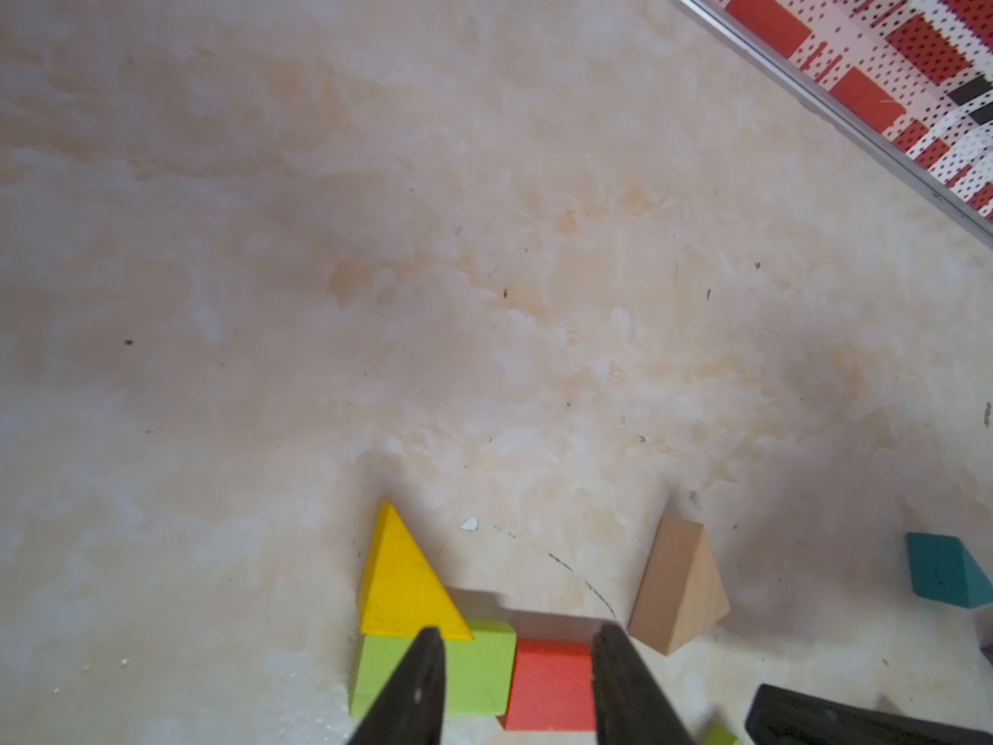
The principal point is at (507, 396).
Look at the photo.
> Hey, could you tell me where the yellow triangle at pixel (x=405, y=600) sits relative to the gripper camera? Give me x, y, z in centimeters, with the axes defined as x right, y down, z forward.
[-3.9, 6.6, 15.7]
